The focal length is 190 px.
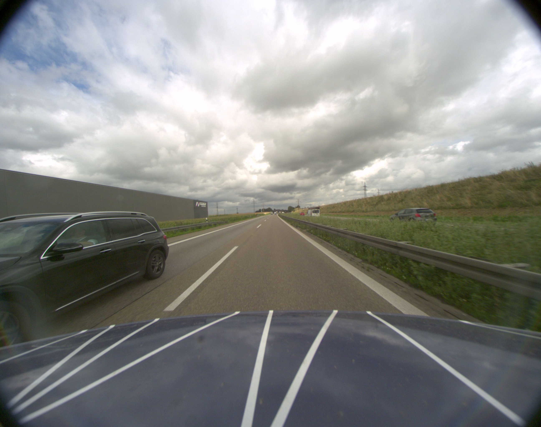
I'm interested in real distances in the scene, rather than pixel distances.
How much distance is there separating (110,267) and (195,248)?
20.5 ft

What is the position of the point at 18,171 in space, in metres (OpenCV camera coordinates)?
(-56.65, -9.81, 42.58)

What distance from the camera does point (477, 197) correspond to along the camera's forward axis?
74.2ft

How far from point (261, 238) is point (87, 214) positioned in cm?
7143

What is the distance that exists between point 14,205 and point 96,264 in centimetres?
6585

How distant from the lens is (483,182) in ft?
79.2

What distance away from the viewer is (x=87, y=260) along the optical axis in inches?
115

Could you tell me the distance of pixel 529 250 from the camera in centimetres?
316

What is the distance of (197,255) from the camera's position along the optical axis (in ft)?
26.3

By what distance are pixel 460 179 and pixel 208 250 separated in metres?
37.5

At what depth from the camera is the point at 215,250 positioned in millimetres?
8820

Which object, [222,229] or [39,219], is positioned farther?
[39,219]

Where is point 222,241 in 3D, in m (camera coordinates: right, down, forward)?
(-3.09, 1.62, 11.91)

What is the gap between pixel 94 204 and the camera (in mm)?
60273

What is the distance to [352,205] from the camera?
6012 cm

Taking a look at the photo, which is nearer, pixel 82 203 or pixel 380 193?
pixel 380 193

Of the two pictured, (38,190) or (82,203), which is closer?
(38,190)

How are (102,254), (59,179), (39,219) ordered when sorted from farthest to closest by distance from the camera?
(59,179) → (39,219) → (102,254)

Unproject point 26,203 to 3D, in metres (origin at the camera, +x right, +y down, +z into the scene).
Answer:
(-56.23, -2.78, 43.60)

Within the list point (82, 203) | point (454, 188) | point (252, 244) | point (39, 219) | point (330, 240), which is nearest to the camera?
point (330, 240)

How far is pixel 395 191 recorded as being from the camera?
45.9 m

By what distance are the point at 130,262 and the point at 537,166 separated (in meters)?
34.3

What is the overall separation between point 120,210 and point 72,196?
17091 mm
